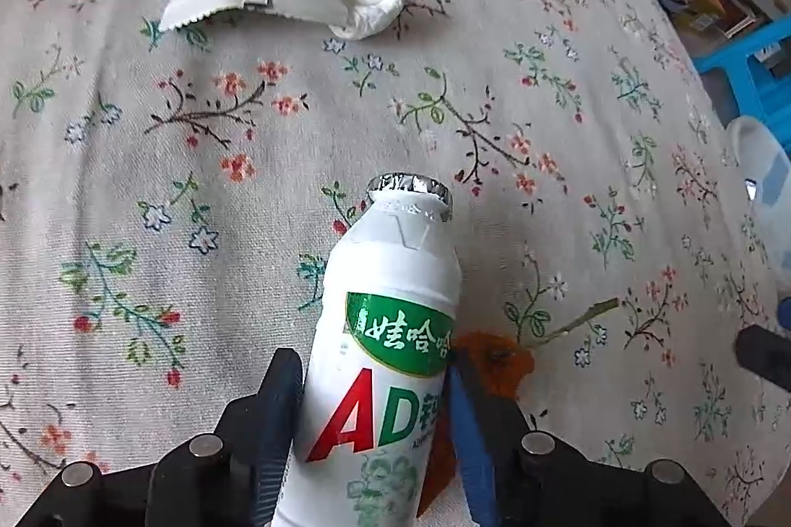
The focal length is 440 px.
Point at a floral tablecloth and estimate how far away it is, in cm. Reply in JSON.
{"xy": [100, 166], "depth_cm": 13.3}
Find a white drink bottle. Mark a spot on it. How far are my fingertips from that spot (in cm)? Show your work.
Where the fingertips would meet: at (374, 361), depth ≈ 13.1 cm
White drink bottle: at (374, 411), depth ≈ 8.8 cm
Ahead = object depth − fingertip depth = 8.8 − 13.1 = -4.3 cm
Right of the fingertips ≈ 0.0 cm
Down from the fingertips ≈ 0.0 cm
Straight-line distance = √(ahead² + right² + down²) = √((-4.3)² + 0.0² + 0.0²) = 4.3 cm
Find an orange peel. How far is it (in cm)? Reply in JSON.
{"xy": [493, 361], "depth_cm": 14.3}
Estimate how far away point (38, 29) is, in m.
0.135
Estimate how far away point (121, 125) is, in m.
0.139
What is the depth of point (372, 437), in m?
0.087
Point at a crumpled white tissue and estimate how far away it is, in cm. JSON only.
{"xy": [374, 3], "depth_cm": 17.0}
